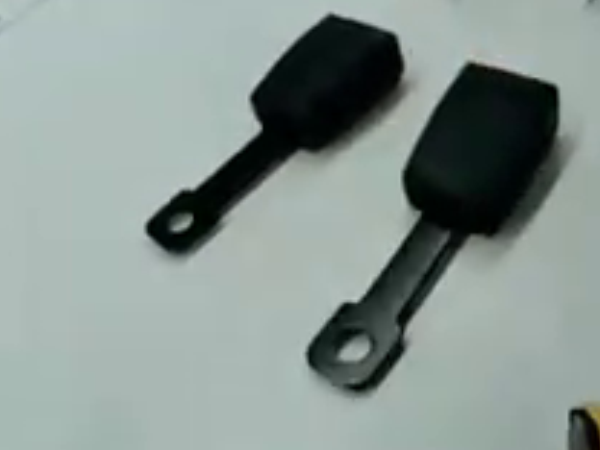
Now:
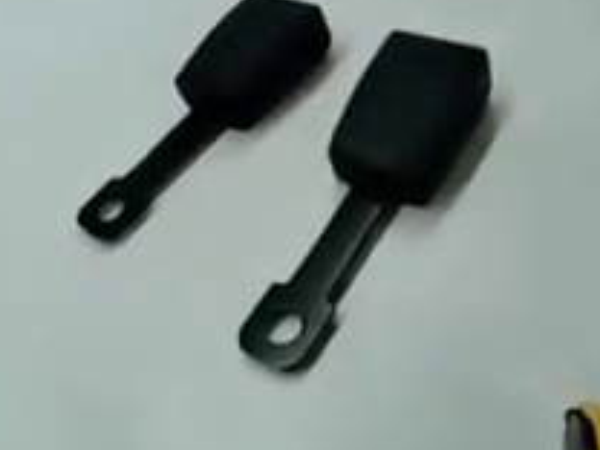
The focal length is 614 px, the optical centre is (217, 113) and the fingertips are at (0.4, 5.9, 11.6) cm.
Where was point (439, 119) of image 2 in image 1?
[509, 151]
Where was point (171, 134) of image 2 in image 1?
[243, 151]
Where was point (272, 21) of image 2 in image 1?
[348, 45]
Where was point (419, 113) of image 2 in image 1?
[491, 145]
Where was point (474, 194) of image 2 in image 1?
[541, 226]
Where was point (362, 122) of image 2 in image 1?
[435, 150]
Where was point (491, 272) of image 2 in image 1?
[556, 302]
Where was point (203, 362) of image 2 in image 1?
[265, 376]
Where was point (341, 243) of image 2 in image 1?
[411, 268]
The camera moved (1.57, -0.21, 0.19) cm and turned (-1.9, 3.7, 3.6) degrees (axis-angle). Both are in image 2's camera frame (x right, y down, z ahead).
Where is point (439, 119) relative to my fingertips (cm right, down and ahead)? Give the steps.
In image 1: (509, 151)
Lens distortion: too large to triangulate
Estimated depth ≈ 22.7 cm
Right of the camera ≈ 8.6 cm
Down from the camera ≈ 0.2 cm
Offset = (right, down, depth) - fingertips = (8.6, 0.2, 22.7) - (0.4, 5.9, 11.6) = (8.2, -5.7, 11.1) cm
Between the fingers? no
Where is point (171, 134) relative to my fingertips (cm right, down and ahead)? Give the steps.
In image 1: (243, 151)
Lens distortion: small
Corrected for the turn = (243, 151) rotated by (1.9, -3.7, -3.6) degrees = (205, 130)
Disparity in x = 205 - 171 = 34 px
Pixels from centre = 205 - 217 = -12 px
Depth = (focal length * move right - pixels from centre * move ahead) / disparity = (614 * 1.57 - (-12) * 0.19) / 34 = (963.98 - (-2.28)) / 34 = 966.26 / 34 = 28.4 cm
Right of the camera = (x - centre x) * depth / focal length = (171 - 217) * 28.4 / 614 = -2.1 cm
Down from the camera = (y - centre y) * depth / focal length = (134 - 113) * 28.4 / 614 = 1.0 cm
Offset = (right, down, depth) - fingertips = (-2.1, 1.0, 28.4) - (0.4, 5.9, 11.6) = (-2.5, -4.9, 16.8) cm
Between the fingers? no
